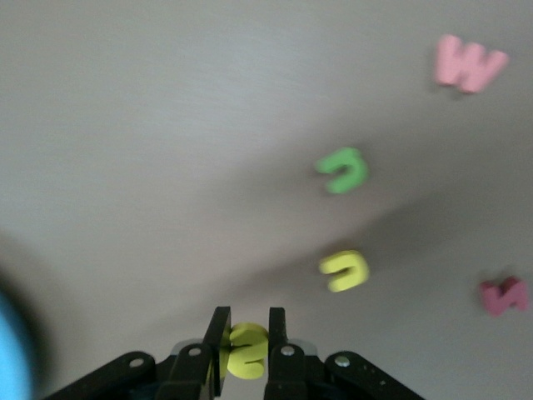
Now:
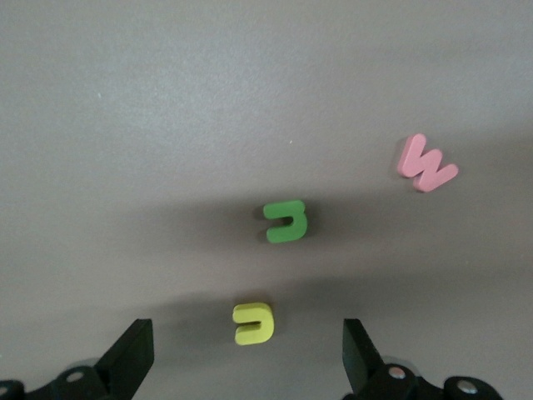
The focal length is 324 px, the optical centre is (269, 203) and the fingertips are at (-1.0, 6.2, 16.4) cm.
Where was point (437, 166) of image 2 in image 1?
[481, 60]
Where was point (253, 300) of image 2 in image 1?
[337, 249]
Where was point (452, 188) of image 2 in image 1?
[507, 76]
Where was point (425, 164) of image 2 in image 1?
[466, 64]
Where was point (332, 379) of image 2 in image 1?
[431, 306]
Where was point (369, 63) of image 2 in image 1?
out of view
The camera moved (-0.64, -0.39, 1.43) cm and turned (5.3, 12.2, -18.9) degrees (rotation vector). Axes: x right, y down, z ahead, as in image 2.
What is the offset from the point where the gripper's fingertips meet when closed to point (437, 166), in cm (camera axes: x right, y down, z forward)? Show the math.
Same point in image 1: (481, 60)
Lens distortion: small
Without the rotation = (481, 60) rotated by (-5.3, -12.2, 18.9) degrees = (415, 163)
Shift in x = 415 - 437 = -22 px
Pixels from centre = 415 - 269 = 146 px
Depth = (focal length * move right - pixels from centre * move ahead) / shift = (324 * (-0.64) - 146 * 1.43) / (-22) = (-207.36 - 208.78) / (-22) = -416.14 / (-22) = 18.9 cm
Right of the camera = (x - centre x) * depth / focal length = (437 - 269) * 18.9 / 324 = 9.8 cm
Down from the camera = (y - centre y) * depth / focal length = (166 - 203) * 18.9 / 324 = -2.2 cm
From the fingertips = (right, down, depth) - fingertips = (9.8, -2.2, 18.9) - (-1.0, 6.2, 16.4) = (10.8, -8.4, 2.5) cm
Is that point where the fingertips would close? no
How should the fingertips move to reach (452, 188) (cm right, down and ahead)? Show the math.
Same point in image 1: (507, 76)
Lens distortion: small
Without the rotation = (507, 76) rotated by (-5.3, -12.2, 18.9) degrees = (430, 183)
Shift in x = 430 - 452 = -22 px
Pixels from centre = 430 - 269 = 161 px
Depth = (focal length * move right - pixels from centre * move ahead) / shift = (324 * (-0.64) - 161 * 1.43) / (-22) = (-207.36 - 230.23) / (-22) = -437.59 / (-22) = 19.9 cm
Right of the camera ~ 11.4 cm
Down from the camera ~ -0.9 cm
From the fingertips = (right, down, depth) - fingertips = (11.4, -0.9, 19.9) - (-1.0, 6.2, 16.4) = (12.4, -7.1, 3.5) cm
Is that point where the fingertips would close? no
